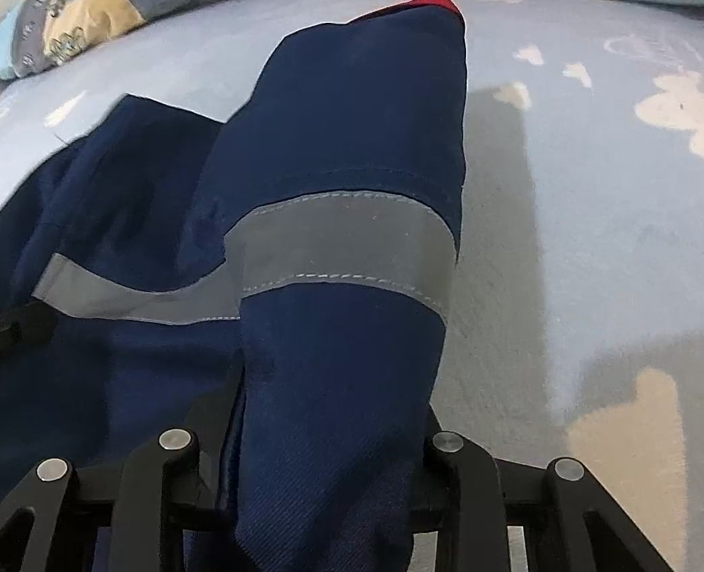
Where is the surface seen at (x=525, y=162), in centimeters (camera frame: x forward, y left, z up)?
(22.2, -10.5, 7.0)

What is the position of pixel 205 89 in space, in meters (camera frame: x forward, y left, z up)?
(0.351, 0.141, 0.191)

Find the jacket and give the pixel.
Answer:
(360, 113)

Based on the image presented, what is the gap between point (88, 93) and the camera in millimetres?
449

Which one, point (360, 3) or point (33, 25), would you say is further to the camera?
point (33, 25)

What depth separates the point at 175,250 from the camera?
0.18 metres

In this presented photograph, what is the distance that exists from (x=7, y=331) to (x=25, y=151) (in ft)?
1.45

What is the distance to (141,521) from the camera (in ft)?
0.17

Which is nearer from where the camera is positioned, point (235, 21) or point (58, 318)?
point (58, 318)

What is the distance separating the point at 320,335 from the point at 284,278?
18 millimetres

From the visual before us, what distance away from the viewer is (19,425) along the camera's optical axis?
0.440 ft

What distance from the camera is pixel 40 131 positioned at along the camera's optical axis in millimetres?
425

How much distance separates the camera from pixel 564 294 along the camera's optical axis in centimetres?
17.3

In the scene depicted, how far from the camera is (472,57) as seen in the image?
0.30 meters

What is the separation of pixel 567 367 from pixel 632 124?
0.19 meters

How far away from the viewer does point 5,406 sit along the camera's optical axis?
134 mm

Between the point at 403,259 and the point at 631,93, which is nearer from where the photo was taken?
the point at 403,259

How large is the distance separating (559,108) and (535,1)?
0.799 ft
